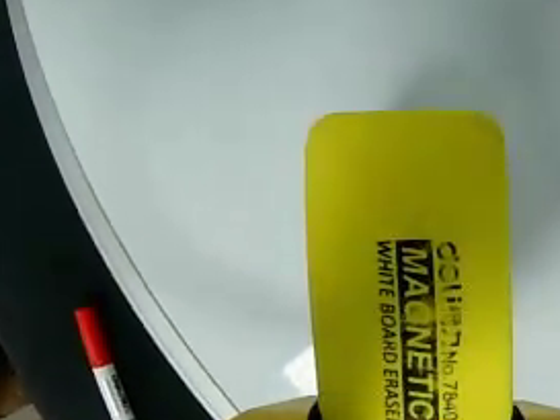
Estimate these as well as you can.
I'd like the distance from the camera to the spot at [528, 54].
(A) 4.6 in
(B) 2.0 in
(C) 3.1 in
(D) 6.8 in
(D)
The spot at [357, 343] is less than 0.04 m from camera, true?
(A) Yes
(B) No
(B)
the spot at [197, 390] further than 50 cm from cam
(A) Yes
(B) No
(B)
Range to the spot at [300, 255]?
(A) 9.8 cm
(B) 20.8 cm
(B)
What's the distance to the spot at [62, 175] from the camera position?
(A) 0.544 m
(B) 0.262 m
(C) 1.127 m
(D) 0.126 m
(B)
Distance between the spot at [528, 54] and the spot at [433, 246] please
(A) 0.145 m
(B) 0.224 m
(A)
